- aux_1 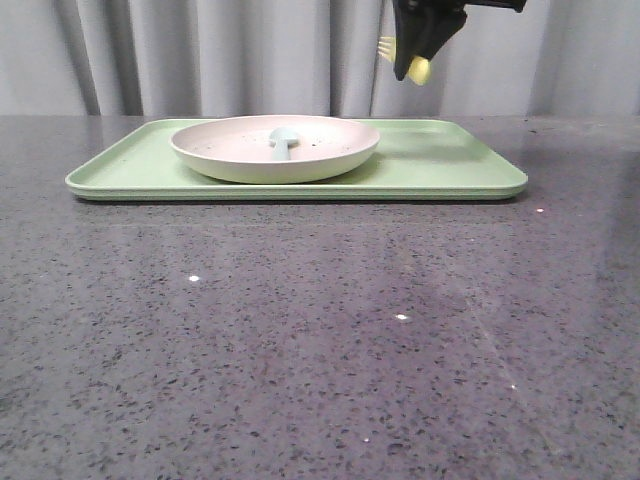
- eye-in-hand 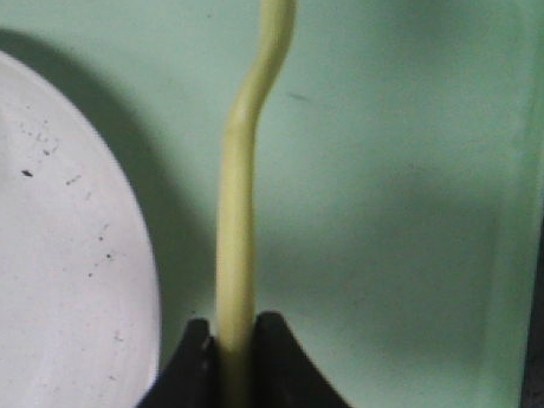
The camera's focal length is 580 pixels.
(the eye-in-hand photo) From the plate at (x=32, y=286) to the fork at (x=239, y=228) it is 12.2cm.
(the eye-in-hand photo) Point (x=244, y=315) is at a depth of 10.6cm.
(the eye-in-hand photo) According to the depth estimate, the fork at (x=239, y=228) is 11.0cm from the camera.
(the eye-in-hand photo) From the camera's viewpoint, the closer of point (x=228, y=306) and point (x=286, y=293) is point (x=228, y=306).
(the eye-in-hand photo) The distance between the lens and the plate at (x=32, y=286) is 20.0cm.
